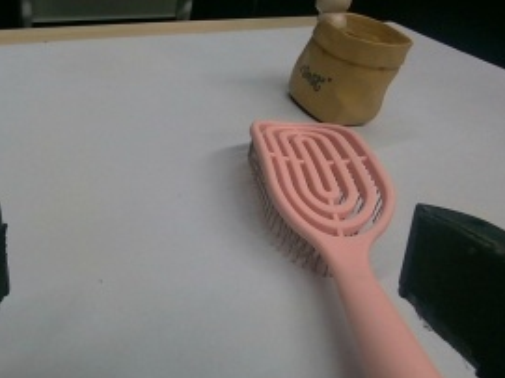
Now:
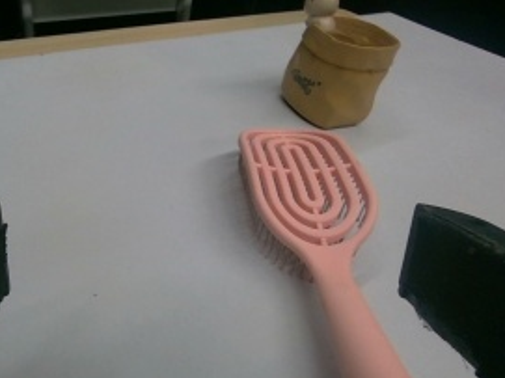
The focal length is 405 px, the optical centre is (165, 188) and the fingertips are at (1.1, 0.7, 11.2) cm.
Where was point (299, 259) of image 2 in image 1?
[314, 251]
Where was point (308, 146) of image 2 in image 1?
[321, 138]
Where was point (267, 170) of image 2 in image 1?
[281, 160]
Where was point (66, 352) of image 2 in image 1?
[68, 345]
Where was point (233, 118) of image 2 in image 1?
[240, 113]
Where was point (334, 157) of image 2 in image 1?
[348, 150]
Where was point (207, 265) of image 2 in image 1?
[218, 256]
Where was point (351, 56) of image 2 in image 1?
[363, 52]
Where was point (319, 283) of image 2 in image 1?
[337, 275]
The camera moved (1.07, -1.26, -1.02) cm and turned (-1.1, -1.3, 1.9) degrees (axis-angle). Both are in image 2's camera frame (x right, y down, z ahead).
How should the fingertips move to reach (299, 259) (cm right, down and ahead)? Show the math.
Match in image 1: (314, 251)
Lens distortion: small
Without the rotation = (314, 251) rotated by (1.1, 1.3, -1.9) degrees = (326, 238)
Parallax in x = 326 - 299 = 27 px
Pixels from centre = 326 - 165 = 161 px
Depth = (focal length * move right - pixels from centre * move ahead) / parallax = (405 * 1.07 - 161 * (-1.02)) / 27 = (433.35 - (-164.22)) / 27 = 597.57 / 27 = 22.1 cm
Right of the camera = (x - centre x) * depth / focal length = (299 - 165) * 22.1 / 405 = 7.3 cm
Down from the camera = (y - centre y) * depth / focal length = (259 - 188) * 22.1 / 405 = 3.9 cm
Offset = (right, down, depth) - fingertips = (7.3, 3.9, 22.1) - (1.1, 0.7, 11.2) = (6.2, 3.2, 10.9) cm
Would closing now pinch that exact spot? no
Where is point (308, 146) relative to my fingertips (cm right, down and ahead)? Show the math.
Match in image 1: (321, 138)
Lens distortion: small
Without the rotation = (321, 138) rotated by (1.1, 1.3, -1.9) degrees = (330, 124)
Parallax in x = 330 - 308 = 22 px
Pixels from centre = 330 - 165 = 165 px
Depth = (focal length * move right - pixels from centre * move ahead) / parallax = (405 * 1.07 - 165 * (-1.02)) / 22 = (433.35 - (-168.3)) / 22 = 601.65 / 22 = 27.3 cm
Right of the camera = (x - centre x) * depth / focal length = (308 - 165) * 27.3 / 405 = 9.6 cm
Down from the camera = (y - centre y) * depth / focal length = (146 - 188) * 27.3 / 405 = -2.8 cm
Offset = (right, down, depth) - fingertips = (9.6, -2.8, 27.3) - (1.1, 0.7, 11.2) = (8.5, -3.5, 16.1) cm
Would closing now pinch that exact spot? no
